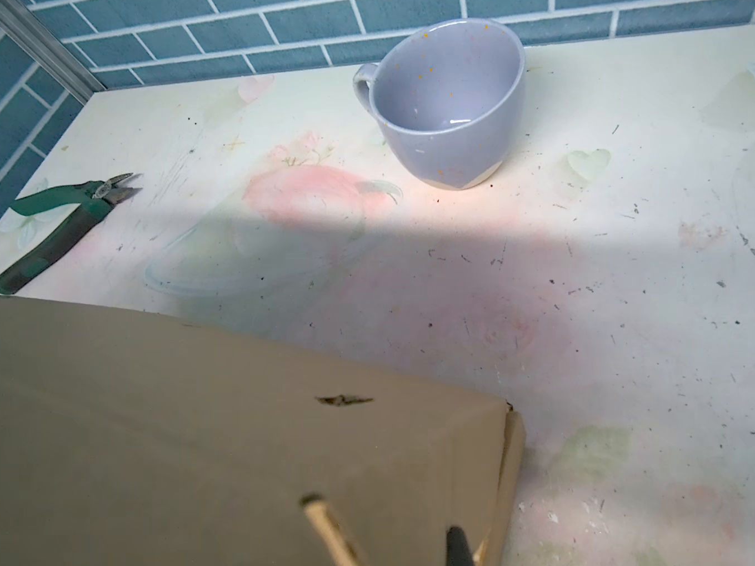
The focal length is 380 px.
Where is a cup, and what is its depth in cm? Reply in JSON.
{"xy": [440, 93], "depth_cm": 33.7}
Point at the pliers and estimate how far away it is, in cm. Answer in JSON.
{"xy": [96, 195], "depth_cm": 44.6}
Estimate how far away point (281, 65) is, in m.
0.526
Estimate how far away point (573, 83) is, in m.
0.362
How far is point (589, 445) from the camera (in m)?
0.233
